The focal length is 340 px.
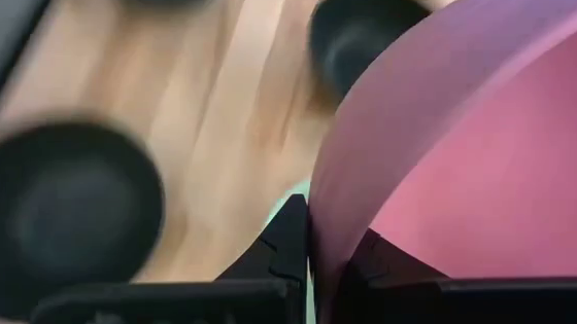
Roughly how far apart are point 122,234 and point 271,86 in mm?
199

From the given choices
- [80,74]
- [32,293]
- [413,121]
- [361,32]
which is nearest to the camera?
[413,121]

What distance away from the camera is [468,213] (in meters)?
0.134

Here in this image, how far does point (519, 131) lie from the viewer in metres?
0.122

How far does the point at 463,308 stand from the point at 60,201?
0.323 metres

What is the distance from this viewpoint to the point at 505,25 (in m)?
0.063

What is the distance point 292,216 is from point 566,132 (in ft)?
0.355

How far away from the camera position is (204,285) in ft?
0.118

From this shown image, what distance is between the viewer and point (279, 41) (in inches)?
14.33

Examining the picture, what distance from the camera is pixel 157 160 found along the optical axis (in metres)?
0.317

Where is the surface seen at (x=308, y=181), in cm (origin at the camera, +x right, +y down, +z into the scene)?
(2.0, 1.9, 33.9)

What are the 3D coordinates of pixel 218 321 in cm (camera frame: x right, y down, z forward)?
(-0.7, 1.7, 3.6)

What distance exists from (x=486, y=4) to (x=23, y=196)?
331 millimetres

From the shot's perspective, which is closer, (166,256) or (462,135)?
(462,135)

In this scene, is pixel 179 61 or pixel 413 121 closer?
pixel 413 121

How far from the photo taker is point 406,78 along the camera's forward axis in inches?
3.03

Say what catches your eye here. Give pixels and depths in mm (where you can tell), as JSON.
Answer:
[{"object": "hollow", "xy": [502, 184], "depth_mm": 131}, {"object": "mint green bowl", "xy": [300, 188]}]

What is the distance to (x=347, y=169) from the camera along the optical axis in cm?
7.9
